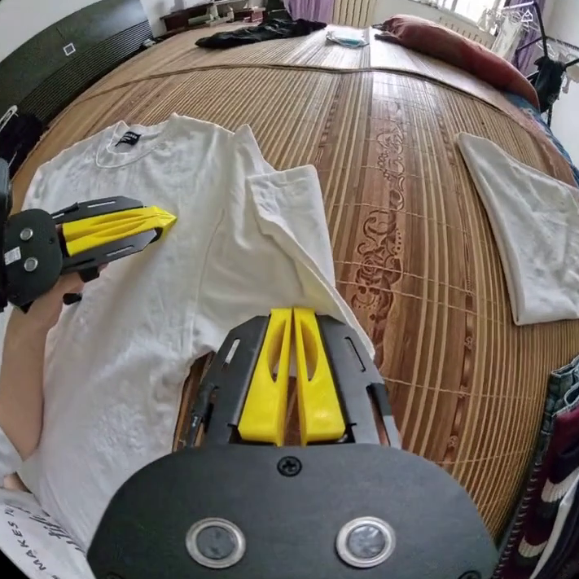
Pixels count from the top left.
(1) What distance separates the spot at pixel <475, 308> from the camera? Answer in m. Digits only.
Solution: 0.222
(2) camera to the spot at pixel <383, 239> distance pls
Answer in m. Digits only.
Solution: 0.254
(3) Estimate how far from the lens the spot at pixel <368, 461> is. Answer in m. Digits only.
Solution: 0.044
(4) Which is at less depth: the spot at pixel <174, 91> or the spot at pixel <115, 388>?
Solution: spot at pixel <115, 388>
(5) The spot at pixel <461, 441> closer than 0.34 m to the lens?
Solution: Yep.
